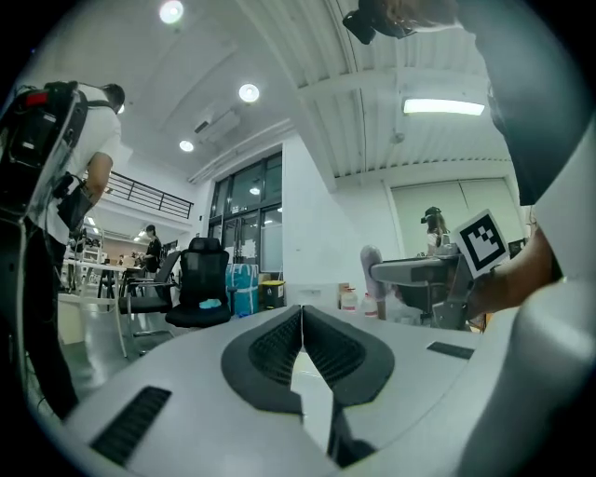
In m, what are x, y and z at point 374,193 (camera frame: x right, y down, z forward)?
(1.445, -0.853, 2.450)

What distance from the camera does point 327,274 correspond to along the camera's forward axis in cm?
254.1

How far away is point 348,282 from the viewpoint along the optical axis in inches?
92.97

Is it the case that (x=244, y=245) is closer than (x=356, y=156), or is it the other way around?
(x=356, y=156)

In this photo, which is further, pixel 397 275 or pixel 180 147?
pixel 180 147

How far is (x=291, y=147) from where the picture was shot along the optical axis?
3.445 m

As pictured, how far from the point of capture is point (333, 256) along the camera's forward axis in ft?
8.385

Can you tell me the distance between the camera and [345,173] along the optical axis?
2.622 m

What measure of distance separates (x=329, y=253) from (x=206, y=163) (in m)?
5.663

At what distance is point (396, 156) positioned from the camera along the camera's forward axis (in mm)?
2018

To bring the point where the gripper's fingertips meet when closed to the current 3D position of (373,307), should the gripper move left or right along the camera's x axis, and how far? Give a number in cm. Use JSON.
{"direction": "right", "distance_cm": 107.6}

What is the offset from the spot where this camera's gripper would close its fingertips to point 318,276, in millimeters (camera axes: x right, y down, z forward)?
(359, 680, 2484)

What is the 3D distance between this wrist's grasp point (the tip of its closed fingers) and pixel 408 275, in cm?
13.0

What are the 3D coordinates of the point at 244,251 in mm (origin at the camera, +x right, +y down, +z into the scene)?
(-1558, 382, 3810)

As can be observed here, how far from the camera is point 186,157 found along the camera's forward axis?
4.007m

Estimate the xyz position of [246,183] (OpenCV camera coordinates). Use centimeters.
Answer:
(-177.5, -179.0, 435.5)

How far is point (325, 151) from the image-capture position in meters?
1.974

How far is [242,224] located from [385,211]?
3685 millimetres

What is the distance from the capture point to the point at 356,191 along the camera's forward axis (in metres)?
2.594

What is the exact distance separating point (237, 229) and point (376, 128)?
4033mm

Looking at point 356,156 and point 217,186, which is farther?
point 217,186

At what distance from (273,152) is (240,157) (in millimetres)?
1165

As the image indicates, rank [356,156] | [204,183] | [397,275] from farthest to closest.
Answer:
[204,183] > [356,156] > [397,275]

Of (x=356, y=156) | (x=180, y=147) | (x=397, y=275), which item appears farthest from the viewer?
(x=180, y=147)

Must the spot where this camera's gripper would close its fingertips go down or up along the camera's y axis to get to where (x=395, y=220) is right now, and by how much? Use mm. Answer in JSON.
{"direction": "up", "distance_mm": 363}

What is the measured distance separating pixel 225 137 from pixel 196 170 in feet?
6.493

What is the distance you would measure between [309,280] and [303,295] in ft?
1.020
